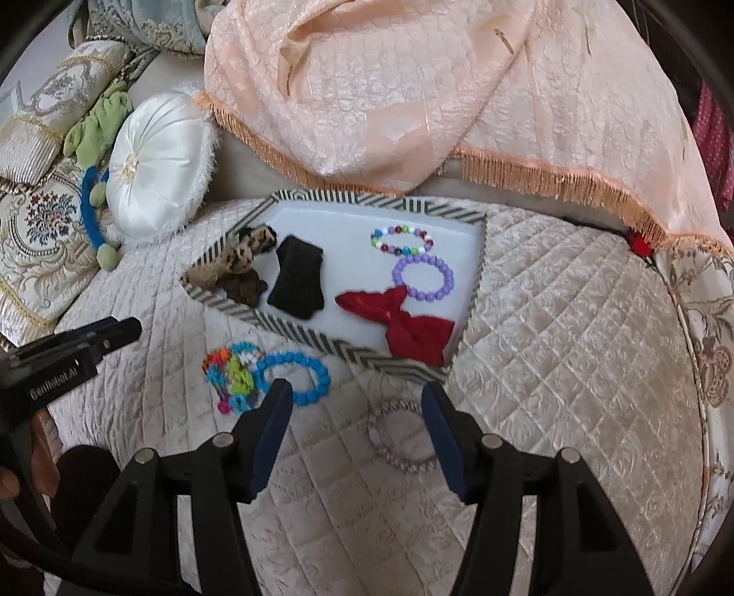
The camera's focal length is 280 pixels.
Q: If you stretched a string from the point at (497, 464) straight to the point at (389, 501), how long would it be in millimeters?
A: 127
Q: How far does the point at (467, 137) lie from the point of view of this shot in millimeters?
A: 318
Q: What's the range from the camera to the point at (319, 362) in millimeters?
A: 238
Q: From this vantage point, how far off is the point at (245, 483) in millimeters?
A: 62
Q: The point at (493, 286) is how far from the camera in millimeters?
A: 273
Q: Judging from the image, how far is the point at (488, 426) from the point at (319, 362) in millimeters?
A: 149
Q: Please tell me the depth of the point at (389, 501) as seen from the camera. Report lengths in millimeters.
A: 157
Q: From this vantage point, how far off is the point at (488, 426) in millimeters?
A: 182
